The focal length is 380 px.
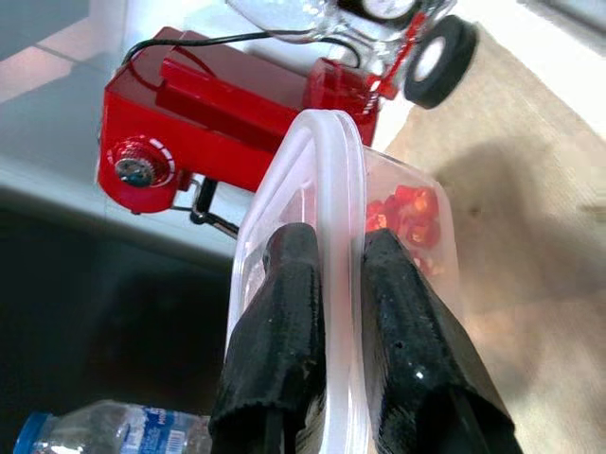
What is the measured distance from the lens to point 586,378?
137 mm

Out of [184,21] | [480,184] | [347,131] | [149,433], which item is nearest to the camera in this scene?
[347,131]

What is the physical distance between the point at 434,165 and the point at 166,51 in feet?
1.167

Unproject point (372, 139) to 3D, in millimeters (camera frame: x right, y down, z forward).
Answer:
(77, -91, 424)

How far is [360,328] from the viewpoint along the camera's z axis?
0.089 metres

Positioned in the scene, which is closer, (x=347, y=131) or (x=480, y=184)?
(x=347, y=131)

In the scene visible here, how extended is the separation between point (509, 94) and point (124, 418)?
1.227 ft

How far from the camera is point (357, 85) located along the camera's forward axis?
44.9 cm

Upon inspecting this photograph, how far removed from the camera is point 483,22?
0.274 meters

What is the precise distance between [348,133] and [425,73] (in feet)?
0.775

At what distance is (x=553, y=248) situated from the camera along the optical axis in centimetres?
16.4

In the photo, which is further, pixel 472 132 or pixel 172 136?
pixel 172 136

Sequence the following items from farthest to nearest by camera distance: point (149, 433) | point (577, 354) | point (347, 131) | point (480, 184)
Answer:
point (149, 433), point (480, 184), point (577, 354), point (347, 131)

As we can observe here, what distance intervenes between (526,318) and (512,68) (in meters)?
0.150

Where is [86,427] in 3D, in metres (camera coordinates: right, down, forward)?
(-0.174, 0.166, 0.310)

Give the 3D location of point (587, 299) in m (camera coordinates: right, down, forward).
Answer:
(0.107, 0.029, 0.144)

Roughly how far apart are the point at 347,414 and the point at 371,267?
1.41 inches

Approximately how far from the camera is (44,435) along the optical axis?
0.301 metres

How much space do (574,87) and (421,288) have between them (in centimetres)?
17.2

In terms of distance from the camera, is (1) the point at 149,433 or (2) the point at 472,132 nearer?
(2) the point at 472,132

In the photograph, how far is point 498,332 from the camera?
177 millimetres

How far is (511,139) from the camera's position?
210 mm

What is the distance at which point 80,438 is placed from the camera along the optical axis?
304 mm
